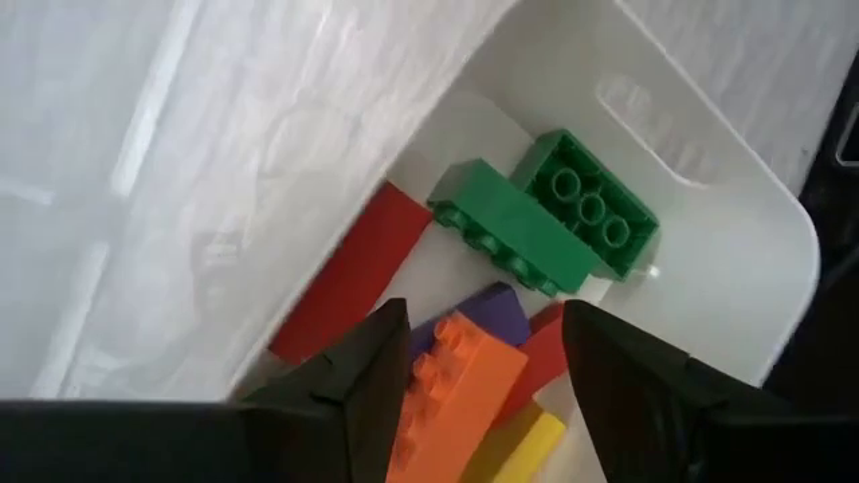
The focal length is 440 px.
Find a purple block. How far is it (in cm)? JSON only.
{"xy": [490, 307], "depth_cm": 18.0}
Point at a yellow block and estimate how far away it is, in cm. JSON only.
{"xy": [517, 444], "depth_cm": 18.0}
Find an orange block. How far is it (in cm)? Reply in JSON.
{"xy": [466, 373], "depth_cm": 14.6}
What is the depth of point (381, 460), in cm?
8.1
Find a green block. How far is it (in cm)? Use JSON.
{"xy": [508, 228], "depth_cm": 16.2}
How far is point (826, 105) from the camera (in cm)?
25.3
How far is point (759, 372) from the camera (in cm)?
15.8
